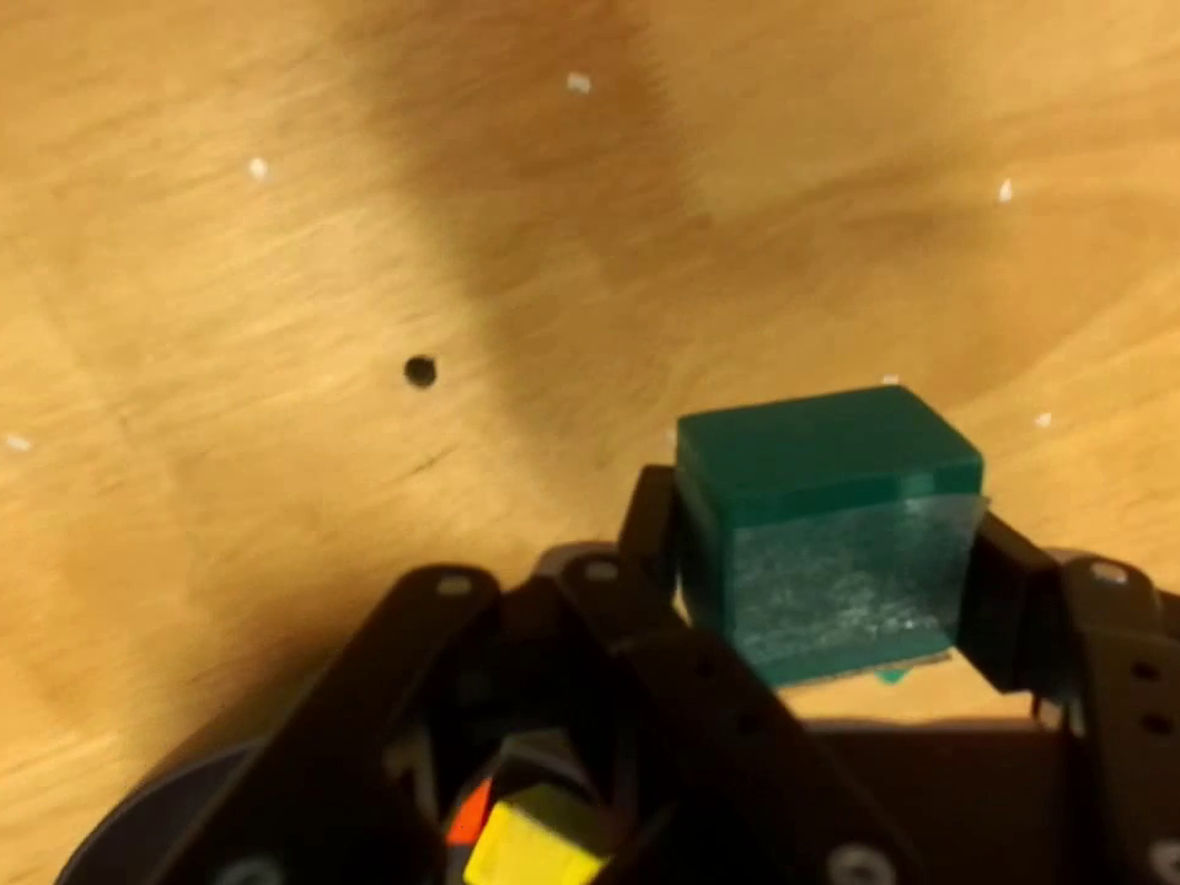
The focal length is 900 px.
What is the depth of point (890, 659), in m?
0.146
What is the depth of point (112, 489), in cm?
25.4
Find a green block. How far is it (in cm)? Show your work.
Position in the image: (833, 541)
Endpoints: (695, 557), (983, 514)
Size in pixels = sqrt((983 - 695)^2 + (557 - 514)^2) = 291 px
True size: about 4.4 cm
Depth = focal length * true size / size in pixels = 900 * 4.4 / 291 = 13.6 cm
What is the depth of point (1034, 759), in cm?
9.1
